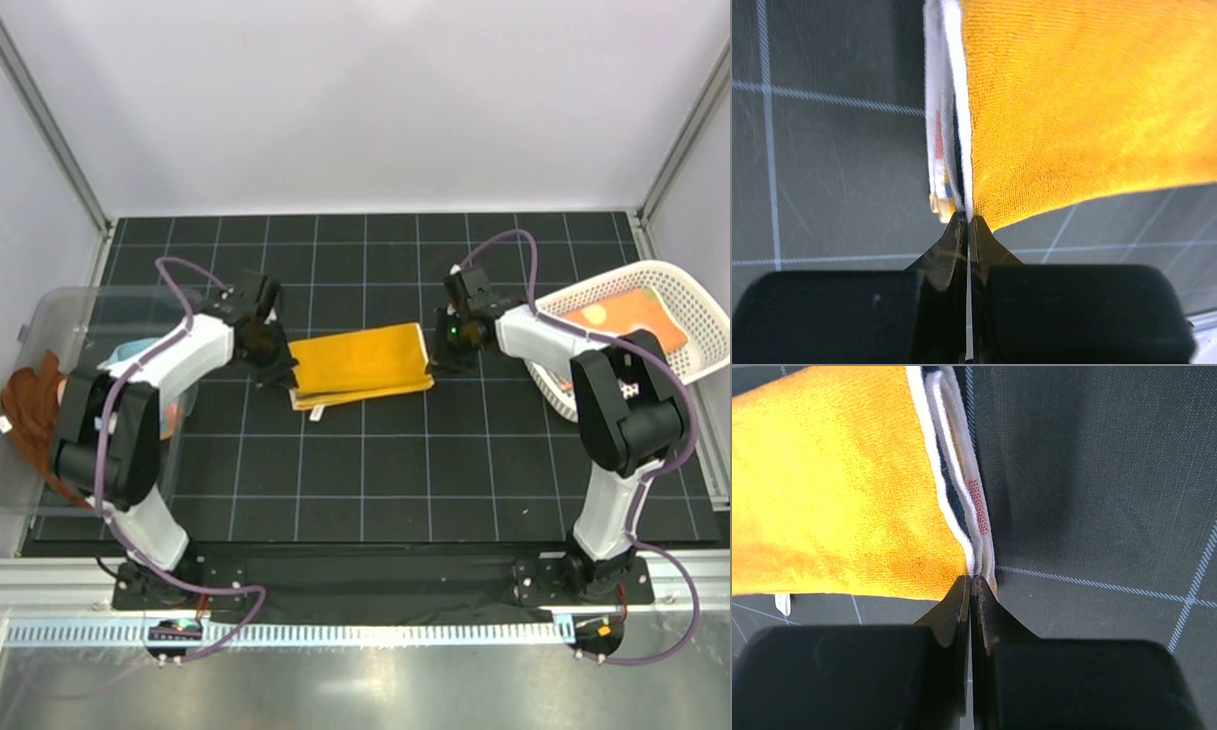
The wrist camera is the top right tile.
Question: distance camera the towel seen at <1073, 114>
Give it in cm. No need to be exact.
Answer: 16 centimeters.

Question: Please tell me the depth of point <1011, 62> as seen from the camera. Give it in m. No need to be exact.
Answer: 0.13 meters.

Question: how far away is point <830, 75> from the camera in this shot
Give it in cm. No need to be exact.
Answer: 13 centimeters.

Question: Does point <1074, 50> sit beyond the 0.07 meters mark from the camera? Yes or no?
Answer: Yes.

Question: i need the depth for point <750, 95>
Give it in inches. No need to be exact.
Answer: 5 inches.

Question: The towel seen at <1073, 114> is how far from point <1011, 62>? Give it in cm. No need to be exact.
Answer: 5 centimeters.

